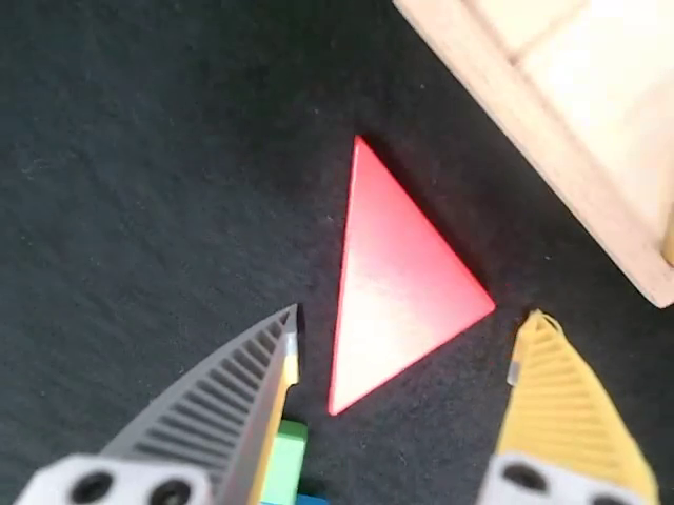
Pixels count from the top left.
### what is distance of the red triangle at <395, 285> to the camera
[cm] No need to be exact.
15 cm

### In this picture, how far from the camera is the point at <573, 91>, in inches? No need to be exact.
5 in

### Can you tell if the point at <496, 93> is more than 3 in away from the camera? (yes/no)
Yes

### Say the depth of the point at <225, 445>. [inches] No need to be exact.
3 in

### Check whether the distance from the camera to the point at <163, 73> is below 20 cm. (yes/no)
Yes

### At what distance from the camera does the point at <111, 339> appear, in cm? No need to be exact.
16 cm

